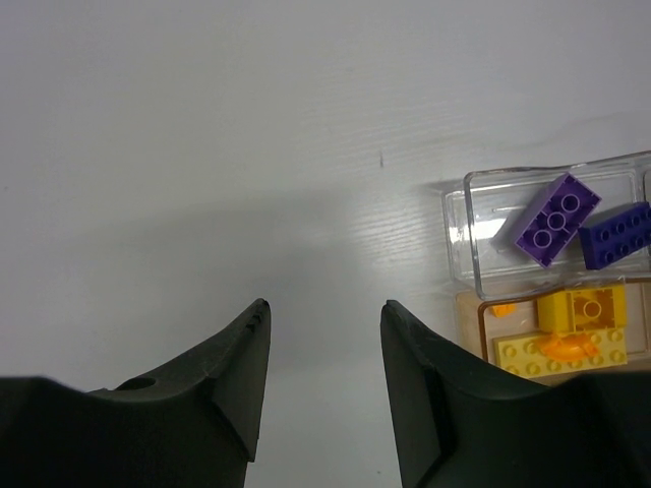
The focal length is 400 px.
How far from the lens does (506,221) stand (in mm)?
308

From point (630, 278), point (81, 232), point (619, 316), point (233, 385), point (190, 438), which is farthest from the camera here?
point (81, 232)

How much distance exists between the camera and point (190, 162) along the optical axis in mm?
310

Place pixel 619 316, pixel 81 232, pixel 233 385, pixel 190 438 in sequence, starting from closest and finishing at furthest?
pixel 190 438, pixel 233 385, pixel 619 316, pixel 81 232

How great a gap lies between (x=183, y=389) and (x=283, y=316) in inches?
9.69

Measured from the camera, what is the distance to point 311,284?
312 millimetres

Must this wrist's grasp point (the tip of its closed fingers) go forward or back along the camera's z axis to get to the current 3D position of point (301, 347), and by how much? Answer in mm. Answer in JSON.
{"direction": "forward", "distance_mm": 165}

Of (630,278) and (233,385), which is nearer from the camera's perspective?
(233,385)

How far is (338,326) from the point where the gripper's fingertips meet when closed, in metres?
0.169

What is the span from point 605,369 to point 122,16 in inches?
18.11

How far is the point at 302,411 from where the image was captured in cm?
31.5

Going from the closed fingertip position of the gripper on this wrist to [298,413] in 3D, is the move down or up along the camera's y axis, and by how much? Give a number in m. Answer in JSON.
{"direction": "down", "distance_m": 0.109}

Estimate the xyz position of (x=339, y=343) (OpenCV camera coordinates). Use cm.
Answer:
(0.7, 7.5, 31.3)

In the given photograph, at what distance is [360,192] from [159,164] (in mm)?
158

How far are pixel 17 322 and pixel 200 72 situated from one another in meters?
0.246

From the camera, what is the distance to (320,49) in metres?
0.306

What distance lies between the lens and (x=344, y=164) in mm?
309

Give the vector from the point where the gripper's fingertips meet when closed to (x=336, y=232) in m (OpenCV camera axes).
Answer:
(0.006, -0.034, 0.162)

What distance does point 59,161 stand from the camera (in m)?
0.311

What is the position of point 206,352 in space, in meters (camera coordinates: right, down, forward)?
(-0.029, 0.025, 0.095)

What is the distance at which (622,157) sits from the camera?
0.306 meters

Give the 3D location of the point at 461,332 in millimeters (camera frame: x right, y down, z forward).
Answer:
(102, 67, 312)

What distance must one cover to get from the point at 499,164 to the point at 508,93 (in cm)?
5.5

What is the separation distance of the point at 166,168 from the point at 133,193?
33 mm

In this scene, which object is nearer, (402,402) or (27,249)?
(402,402)

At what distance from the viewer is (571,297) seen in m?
0.287

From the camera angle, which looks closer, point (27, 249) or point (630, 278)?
point (630, 278)
